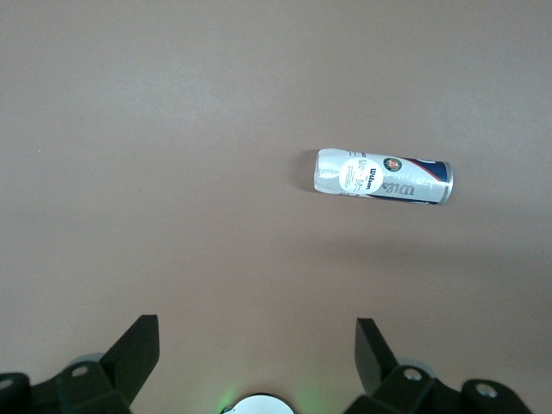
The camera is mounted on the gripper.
Query: Grasp planning: width of the can at (343, 172), in meters?
Result: 0.070
Query: how long the can at (343, 172) is, in meters?
Result: 0.220
